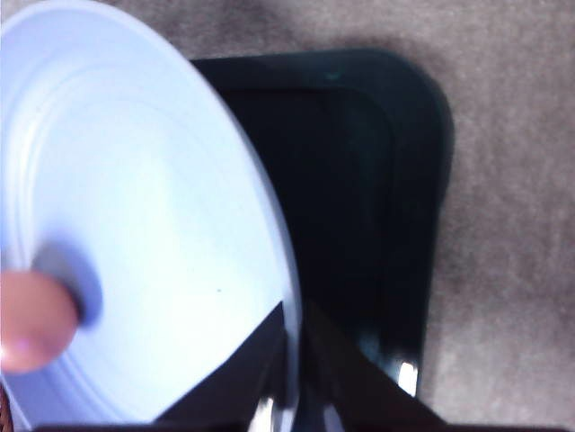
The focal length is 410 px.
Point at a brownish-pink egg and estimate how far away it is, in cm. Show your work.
Pixel: (31, 319)
Edges: (39, 273), (39, 368)
Size in the image = 368 - 273 = 95 px
Actual size ≈ 4.3 cm
Depth = focal length * actual size / size in the image = 410 * 4.3 / 95 = 18.6 cm
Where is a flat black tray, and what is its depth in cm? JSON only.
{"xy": [359, 180], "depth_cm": 11.3}
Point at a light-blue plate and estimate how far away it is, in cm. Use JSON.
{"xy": [162, 225], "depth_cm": 15.3}
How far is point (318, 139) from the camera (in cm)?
11.7
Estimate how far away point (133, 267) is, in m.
0.17
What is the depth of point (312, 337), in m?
0.10
